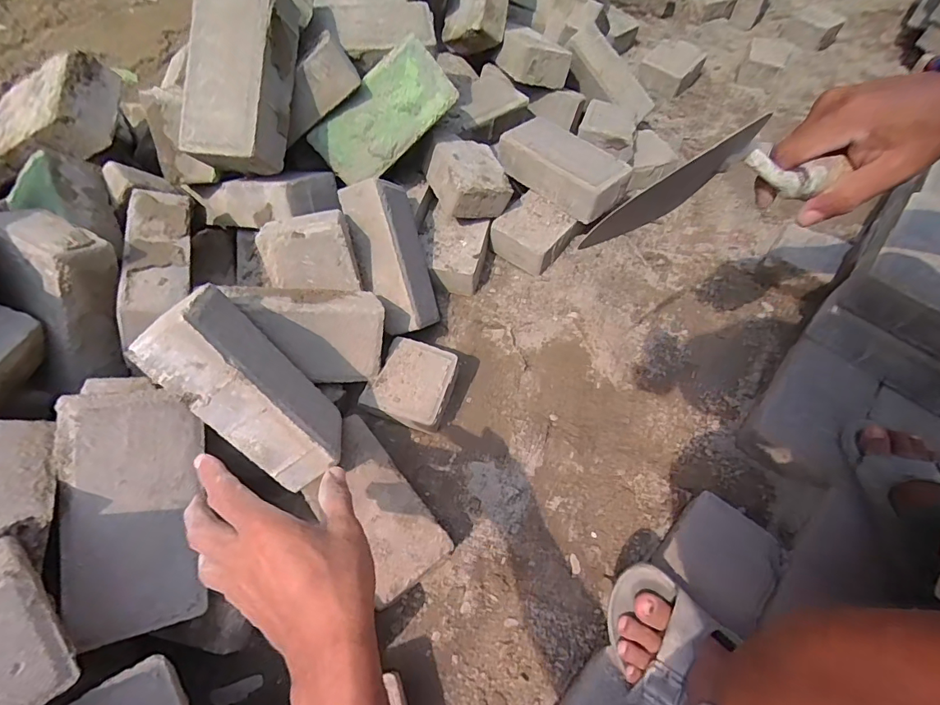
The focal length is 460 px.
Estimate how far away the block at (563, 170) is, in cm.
79.1
